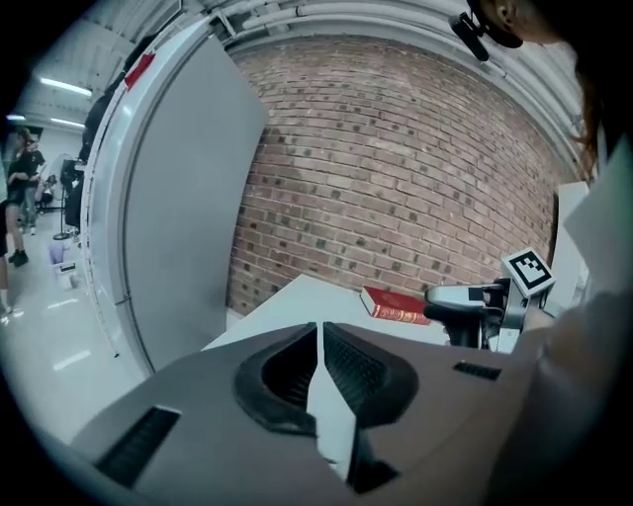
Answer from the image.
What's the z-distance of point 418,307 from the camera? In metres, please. 0.503 m
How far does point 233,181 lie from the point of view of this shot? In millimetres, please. 560 mm
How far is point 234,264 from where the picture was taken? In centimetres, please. 77.8 cm
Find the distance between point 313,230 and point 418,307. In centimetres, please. 55.5 cm
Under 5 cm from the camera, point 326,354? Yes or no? no
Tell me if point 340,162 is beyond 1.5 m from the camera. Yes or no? no
